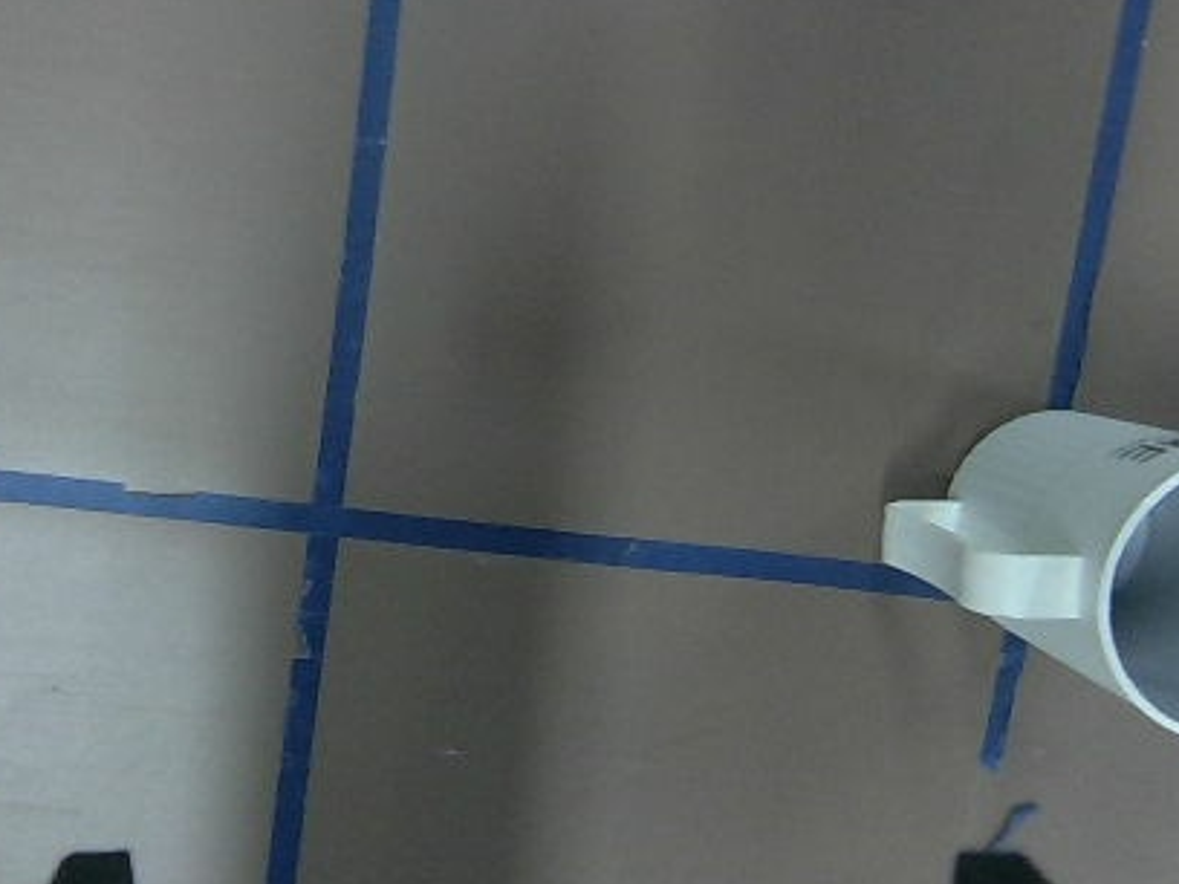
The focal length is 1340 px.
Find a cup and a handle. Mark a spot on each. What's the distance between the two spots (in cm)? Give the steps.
Cup: at (1168, 564), depth ≈ 44.2 cm
Handle: at (1009, 585), depth ≈ 37.2 cm
Difference across the image ≈ 8.3 cm
Depth difference = 44.2 − 37.2 = 7.0 cm
Straight-line distance = √(difference across the image² + depth difference²) = √(8.3² + 7.0²) = 10.9 cm
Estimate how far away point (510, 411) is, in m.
0.43
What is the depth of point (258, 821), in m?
0.44
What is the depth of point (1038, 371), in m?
0.45
